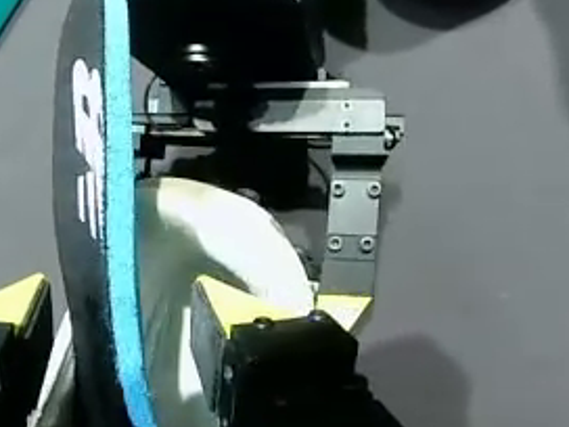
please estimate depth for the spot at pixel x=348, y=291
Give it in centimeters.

Roughly 16.1 centimeters from the viewpoint.

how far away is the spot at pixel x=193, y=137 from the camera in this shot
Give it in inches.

Roughly 7.4 inches.

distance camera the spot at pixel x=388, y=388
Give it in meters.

0.194 meters, roughly.

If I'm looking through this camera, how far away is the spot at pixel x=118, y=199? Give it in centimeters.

Looks like 8.4 centimeters.

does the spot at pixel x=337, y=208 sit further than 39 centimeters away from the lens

No

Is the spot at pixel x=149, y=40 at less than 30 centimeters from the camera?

Yes

